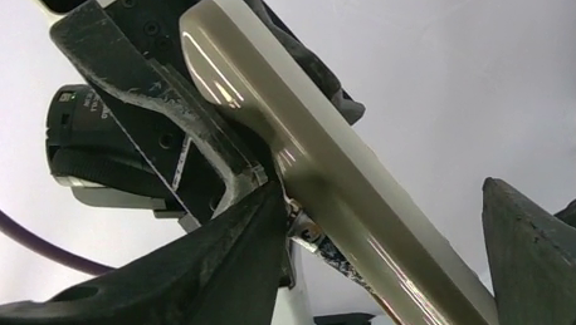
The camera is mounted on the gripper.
**Question:** Give an estimate of the distance between the spot at [260, 171] and the spot at [557, 57]. Answer in centimetres. Round it.
**Answer:** 63 cm

**Question:** Give an estimate of the distance between the spot at [511, 73] and the spot at [205, 217]. Answer in centimetres. Round it.
**Answer:** 57 cm

**Question:** Give an estimate of the distance between the spot at [221, 49] and the spot at [74, 87]. Answer in centimetres. Round it.
**Answer:** 20 cm

**Question:** Of the two, the spot at [205, 217] and the spot at [260, 171], which is closest to the camera?
**Answer:** the spot at [260, 171]

**Question:** Which one is more distant from the lens: the spot at [221, 49] or the spot at [74, 87]?
**Answer:** the spot at [74, 87]

